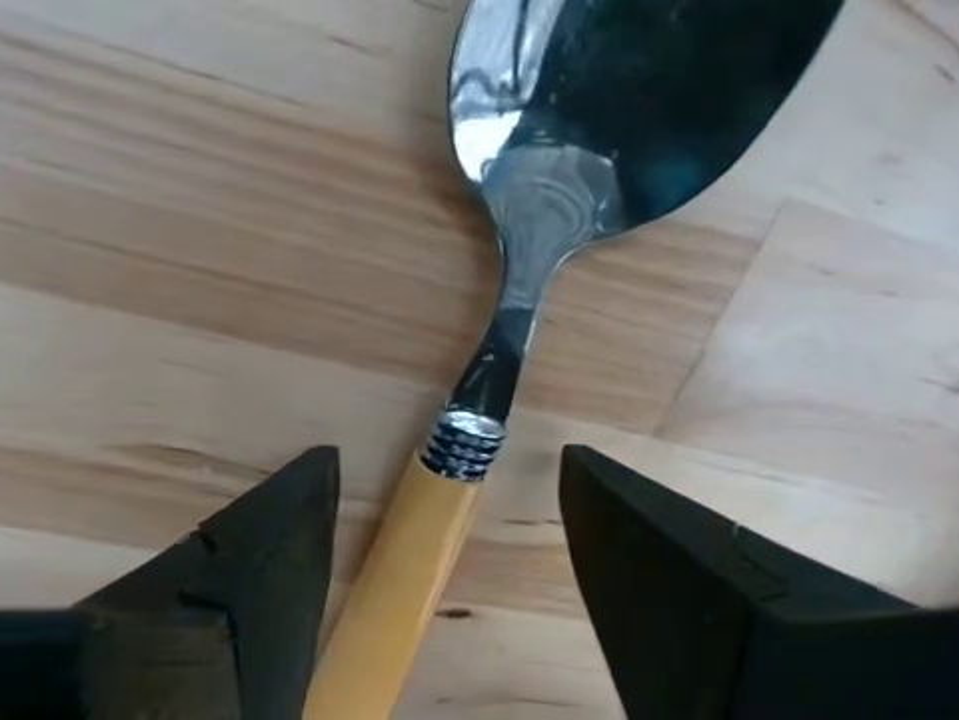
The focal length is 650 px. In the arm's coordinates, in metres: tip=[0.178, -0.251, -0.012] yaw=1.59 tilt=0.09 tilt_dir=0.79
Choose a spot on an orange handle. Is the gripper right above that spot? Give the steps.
Orange handle: pixel (412, 571)
Spot straight below the gripper: (457, 470)
Gap right in the picture: about -0.008 m
Gap up in the picture: about -0.015 m
Picture right, in the arm's axes = (cos(yaw), sin(yaw)) = (cos(1.59), sin(1.59)) = (-0.019, 1.000)
Picture up, in the arm's axes = (-sin(yaw), cos(yaw)) = (-1.000, -0.019)
Move = gap right * picture right + gap up * picture up = -0.008 * (-0.019, 1.000) + (-0.015) * (-1.000, -0.019) = (0.015, -0.008) m
New position = tip + move = (0.178, -0.251) + (0.015, -0.008) = (0.193, -0.259) m
Distance to move = sqrt(0.015^2 + (-0.008)^2) = 0.017 m
Lined up (within 0.02 m)? 0.017 < 0.02, so yes
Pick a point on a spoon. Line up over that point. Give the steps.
Spoon: pixel (512, 341)
Spot straight below the gripper: (457, 470)
Gap right in the picture: about 0.005 m
Gap up in the picture: about 0.026 m
Picture right, in the arm's axes = (cos(yaw), sin(yaw)) = (cos(1.59), sin(1.59)) = (-0.019, 1.000)
Picture up, in the arm's axes = (-sin(yaw), cos(yaw)) = (-1.000, -0.019)
Move = gap right * picture right + gap up * picture up = 0.005 * (-0.019, 1.000) + 0.026 * (-1.000, -0.019) = (-0.026, 0.005) m
New position = tip + move = (0.178, -0.251) + (-0.026, 0.005) = (0.152, -0.246) m
Distance to move = sqrt((-0.026)^2 + 0.005^2) = 0.026 m
Lined up before the move (within 0.02 m)? 0.026 >= 0.02, so no
